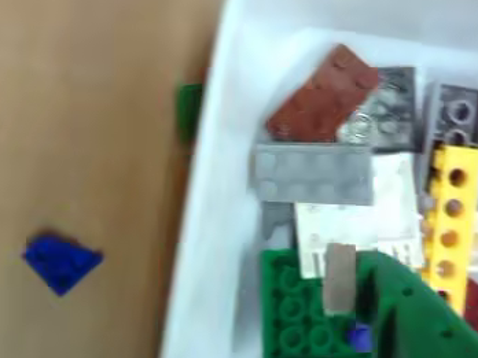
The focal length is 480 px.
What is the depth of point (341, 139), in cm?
17.9
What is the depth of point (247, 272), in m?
0.183
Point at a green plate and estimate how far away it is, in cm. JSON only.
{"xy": [294, 316], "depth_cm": 16.9}
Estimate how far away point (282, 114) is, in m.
0.178
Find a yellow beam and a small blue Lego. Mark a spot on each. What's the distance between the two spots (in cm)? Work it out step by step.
Yellow beam: pixel (451, 222), depth ~ 17.1 cm
Small blue Lego: pixel (63, 264), depth ~ 18.5 cm
Difference in the image plane ~ 14.5 cm
Depth difference = 18.5 - 17.1 = 1.4 cm
Total distance = sqrt(difference in the image plane**2 + depth difference**2) = sqrt(14.5**2 + 1.4**2) = 14.6 cm
